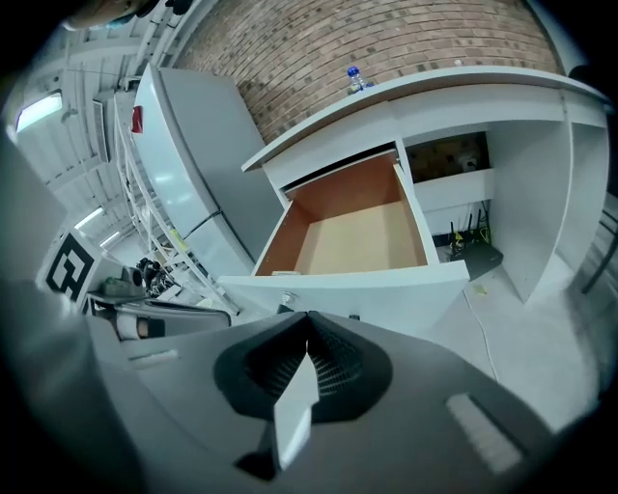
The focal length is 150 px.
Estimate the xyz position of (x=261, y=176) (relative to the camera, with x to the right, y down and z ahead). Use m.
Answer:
(-0.272, -0.361, 0.736)

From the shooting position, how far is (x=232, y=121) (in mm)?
587

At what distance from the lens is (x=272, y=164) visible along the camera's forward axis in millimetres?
339

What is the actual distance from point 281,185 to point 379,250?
0.950 feet

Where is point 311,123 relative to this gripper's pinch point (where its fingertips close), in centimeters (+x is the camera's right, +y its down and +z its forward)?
(0.8, -25.2, 10.1)

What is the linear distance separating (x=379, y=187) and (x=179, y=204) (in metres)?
0.802

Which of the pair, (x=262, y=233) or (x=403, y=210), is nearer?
(x=403, y=210)

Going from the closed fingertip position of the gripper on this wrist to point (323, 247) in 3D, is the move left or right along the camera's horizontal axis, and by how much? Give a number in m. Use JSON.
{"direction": "right", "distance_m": 0.038}

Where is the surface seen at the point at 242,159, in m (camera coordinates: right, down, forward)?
(-0.341, -0.414, 0.637)

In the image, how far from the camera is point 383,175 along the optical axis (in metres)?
0.290

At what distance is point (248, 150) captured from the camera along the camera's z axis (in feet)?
2.212

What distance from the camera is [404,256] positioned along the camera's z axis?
24.4cm

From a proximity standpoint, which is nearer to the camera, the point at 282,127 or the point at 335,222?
the point at 335,222

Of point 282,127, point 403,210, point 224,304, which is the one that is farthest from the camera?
point 224,304

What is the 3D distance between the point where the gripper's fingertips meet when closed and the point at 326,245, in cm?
27.4

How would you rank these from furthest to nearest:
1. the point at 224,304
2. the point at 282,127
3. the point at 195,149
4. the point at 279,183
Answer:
the point at 224,304
the point at 282,127
the point at 195,149
the point at 279,183

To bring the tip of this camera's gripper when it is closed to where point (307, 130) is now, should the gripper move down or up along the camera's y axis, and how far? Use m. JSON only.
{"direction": "up", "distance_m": 0.263}

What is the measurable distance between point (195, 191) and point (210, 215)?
105 millimetres

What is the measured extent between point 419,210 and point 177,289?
2168 millimetres

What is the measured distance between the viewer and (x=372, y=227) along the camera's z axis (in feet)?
1.084

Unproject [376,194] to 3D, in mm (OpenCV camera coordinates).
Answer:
(160, -118, 333)

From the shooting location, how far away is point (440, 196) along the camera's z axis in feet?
1.964

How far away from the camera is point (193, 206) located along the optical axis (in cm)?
49.2

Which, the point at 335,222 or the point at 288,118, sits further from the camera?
the point at 288,118

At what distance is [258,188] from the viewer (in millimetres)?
705

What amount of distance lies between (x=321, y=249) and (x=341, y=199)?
143 millimetres

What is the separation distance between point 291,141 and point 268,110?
0.803 m
